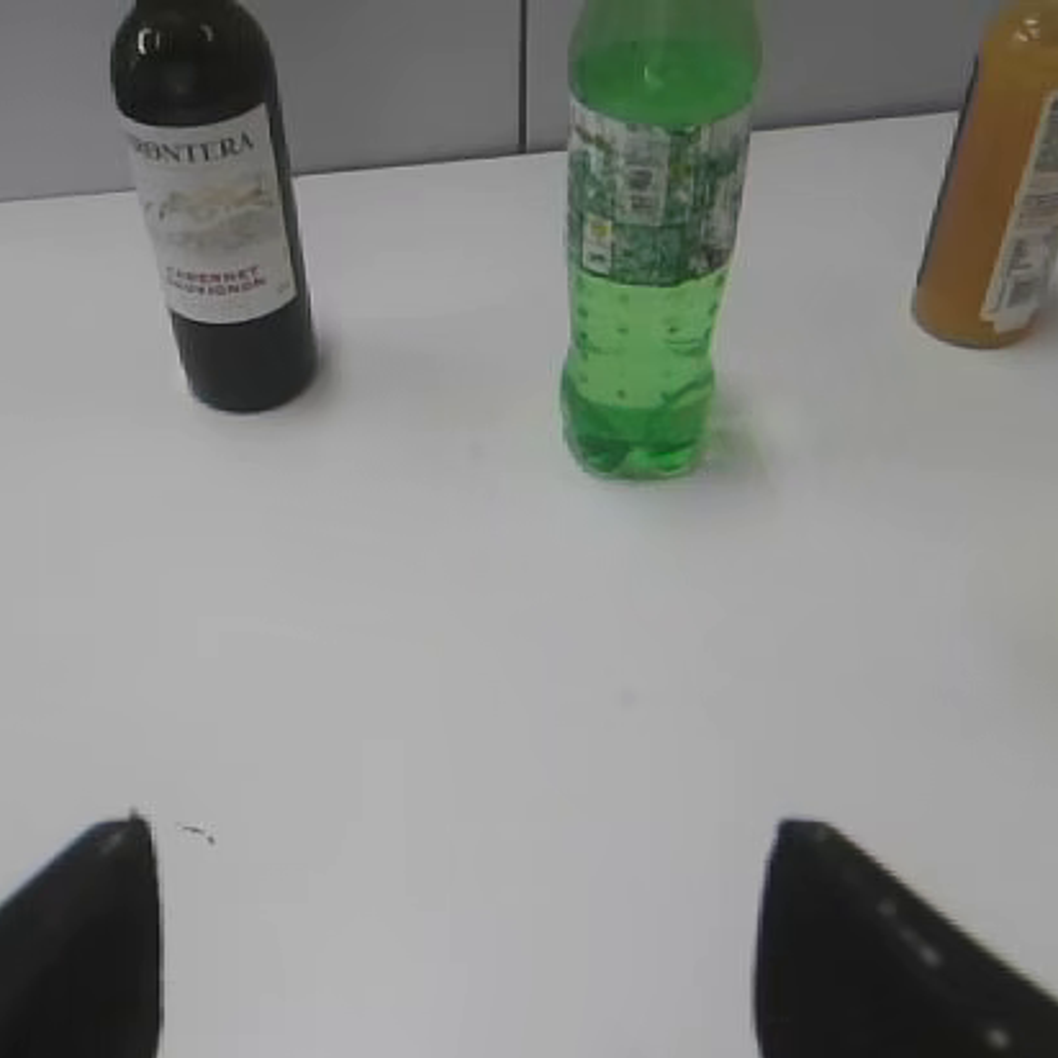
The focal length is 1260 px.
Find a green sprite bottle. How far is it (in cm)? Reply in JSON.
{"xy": [666, 70], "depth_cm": 36.5}
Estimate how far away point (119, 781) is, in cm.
39.6
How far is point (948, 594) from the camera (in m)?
0.442
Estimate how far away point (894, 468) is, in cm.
48.7
